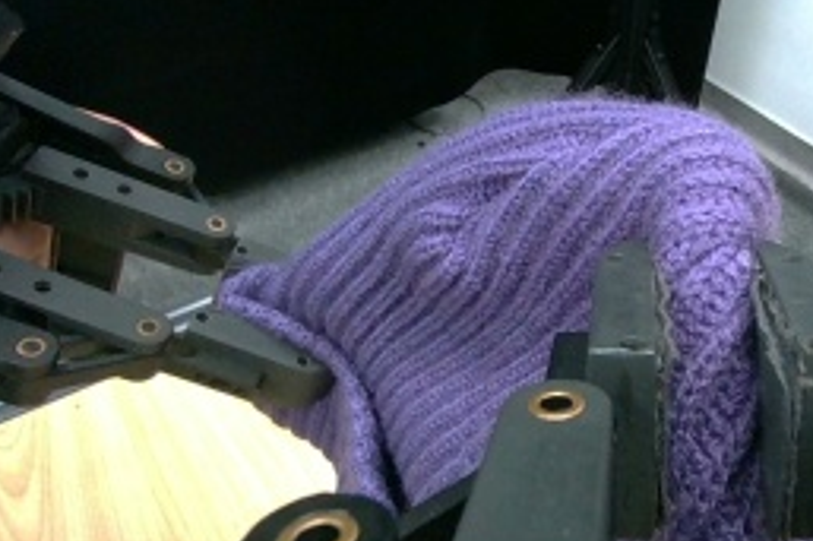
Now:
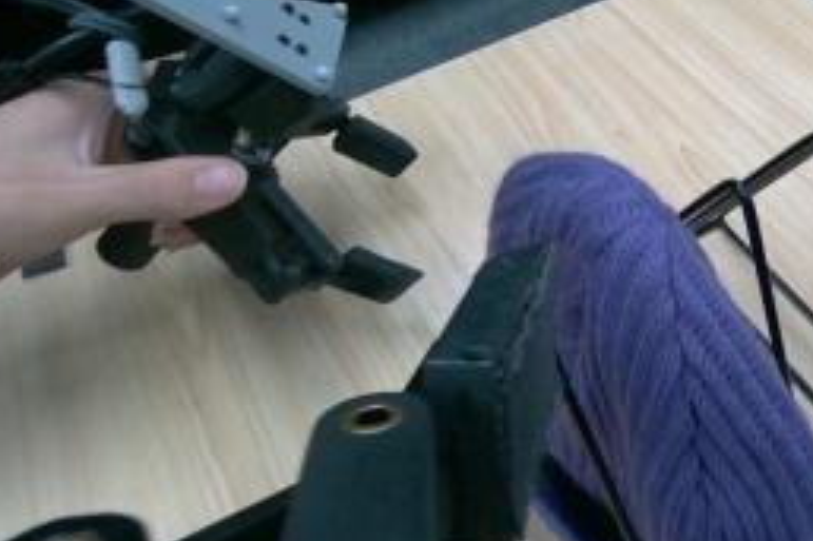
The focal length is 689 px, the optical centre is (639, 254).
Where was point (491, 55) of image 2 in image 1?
hidden
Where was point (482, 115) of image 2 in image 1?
hidden
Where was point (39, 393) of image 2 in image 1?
out of view
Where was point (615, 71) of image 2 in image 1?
hidden
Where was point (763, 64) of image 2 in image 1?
hidden
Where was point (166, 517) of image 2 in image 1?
out of view
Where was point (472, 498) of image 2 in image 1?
on the gripper
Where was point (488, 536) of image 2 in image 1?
on the gripper
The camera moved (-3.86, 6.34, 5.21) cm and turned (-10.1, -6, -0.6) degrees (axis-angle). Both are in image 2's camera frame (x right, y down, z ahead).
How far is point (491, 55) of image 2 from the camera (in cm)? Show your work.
Same point in image 1: hidden, so can't triangulate
Estimated depth ≈ 48.4 cm
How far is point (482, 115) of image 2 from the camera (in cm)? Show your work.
Same point in image 1: hidden, so can't triangulate
Estimated depth ≈ 44.9 cm
